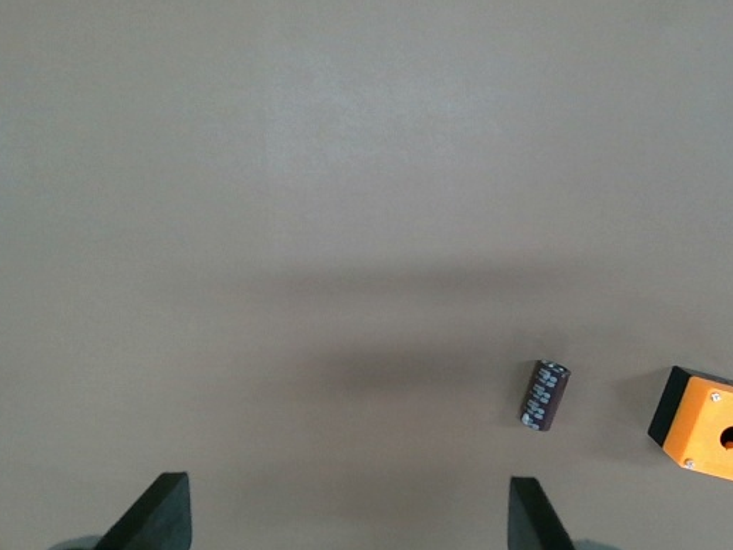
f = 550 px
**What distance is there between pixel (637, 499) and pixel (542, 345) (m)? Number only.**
0.20

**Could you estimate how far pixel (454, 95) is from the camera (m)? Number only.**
0.48

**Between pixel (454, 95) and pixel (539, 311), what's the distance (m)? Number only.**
0.21

